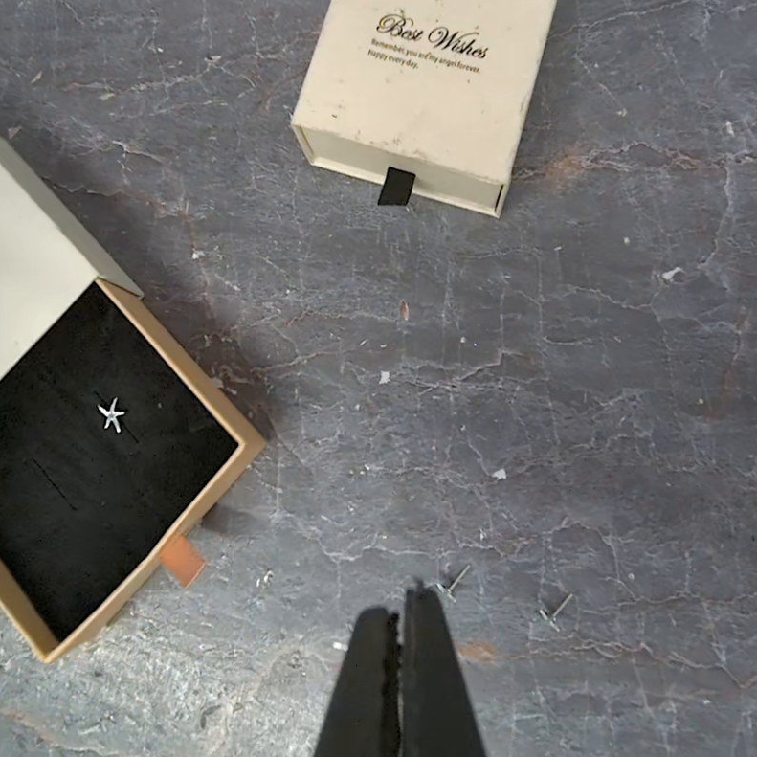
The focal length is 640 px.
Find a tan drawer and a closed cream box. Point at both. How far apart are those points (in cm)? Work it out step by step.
Tan drawer: at (241, 448), depth ~ 23.3 cm
Closed cream box: at (427, 66), depth ~ 23.5 cm
Difference across the image ~ 14.6 cm
Depth difference = 23.5 - 23.3 = 0.2 cm
Total distance = sqrt(difference across the image**2 + depth difference**2) = sqrt(14.6**2 + 0.2**2) = 14.6 cm
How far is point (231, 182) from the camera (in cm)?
27.1
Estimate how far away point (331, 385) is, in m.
0.251
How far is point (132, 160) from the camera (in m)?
0.276
